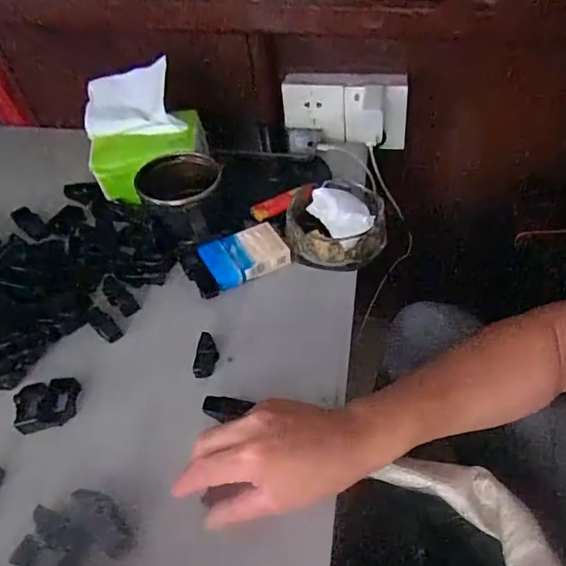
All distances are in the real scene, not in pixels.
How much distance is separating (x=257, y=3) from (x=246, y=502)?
0.54m

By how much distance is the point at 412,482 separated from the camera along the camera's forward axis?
395 mm

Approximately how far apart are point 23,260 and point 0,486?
0.25 meters

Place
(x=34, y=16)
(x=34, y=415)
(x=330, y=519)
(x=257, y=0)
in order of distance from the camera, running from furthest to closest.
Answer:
(x=34, y=16) → (x=257, y=0) → (x=34, y=415) → (x=330, y=519)

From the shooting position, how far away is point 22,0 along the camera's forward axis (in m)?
0.68

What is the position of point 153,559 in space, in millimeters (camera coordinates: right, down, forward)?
(-96, 210, 351)

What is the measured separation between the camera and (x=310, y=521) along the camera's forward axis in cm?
37.8

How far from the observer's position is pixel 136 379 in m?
0.48

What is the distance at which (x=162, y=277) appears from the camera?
0.57 metres

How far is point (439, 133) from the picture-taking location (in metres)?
0.71

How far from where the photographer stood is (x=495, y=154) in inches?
28.02

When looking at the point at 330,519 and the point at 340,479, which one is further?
the point at 330,519

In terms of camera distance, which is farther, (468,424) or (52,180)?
(52,180)

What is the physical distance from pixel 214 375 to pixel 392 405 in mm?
183

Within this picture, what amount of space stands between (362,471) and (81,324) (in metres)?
0.34

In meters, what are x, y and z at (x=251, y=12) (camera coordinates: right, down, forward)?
(-0.028, -0.301, 0.616)

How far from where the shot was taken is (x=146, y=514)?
0.37 meters

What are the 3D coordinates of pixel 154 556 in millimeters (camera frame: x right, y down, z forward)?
(-95, 208, 353)

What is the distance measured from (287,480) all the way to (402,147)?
55.3cm

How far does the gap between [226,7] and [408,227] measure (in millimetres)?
380

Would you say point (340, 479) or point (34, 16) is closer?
point (340, 479)

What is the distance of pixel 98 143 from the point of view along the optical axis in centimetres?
64.1

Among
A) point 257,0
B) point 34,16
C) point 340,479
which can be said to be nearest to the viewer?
point 340,479
